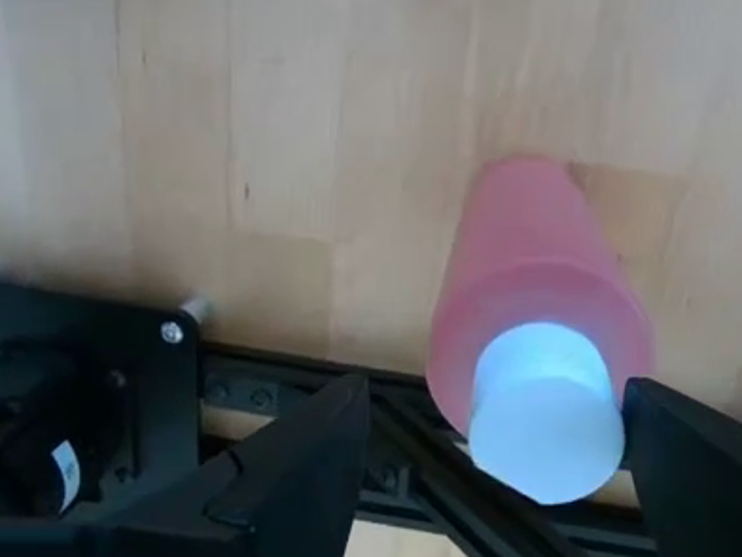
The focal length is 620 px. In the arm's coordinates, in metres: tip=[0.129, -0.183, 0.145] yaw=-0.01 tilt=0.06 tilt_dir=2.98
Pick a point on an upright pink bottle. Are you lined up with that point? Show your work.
Upright pink bottle: pixel (536, 319)
Going straight down, the gripper lands at: (493, 402)
Offset right in the picture ≈ 0.009 m
Offset up in the picture ≈ 0.009 m
Picture right, in the arm's axes = (cos(yaw), sin(yaw)) = (cos(-0.01), sin(-0.01)) = (1.000, -0.010)
Picture up, in the arm's axes = (-sin(yaw), cos(yaw)) = (0.010, 1.000)
Move = offset right · picture right + offset up · picture up = 0.009 · (1.000, -0.010) + 0.009 · (0.010, 1.000) = (0.009, 0.009) m
Target = tip + move = (0.129, -0.183) + (0.009, 0.009) = (0.138, -0.174) m
Length of the move = √(0.009² + 0.009²) = 0.013 m
Lined up (within 0.02 m)? 0.013 < 0.02, so yes
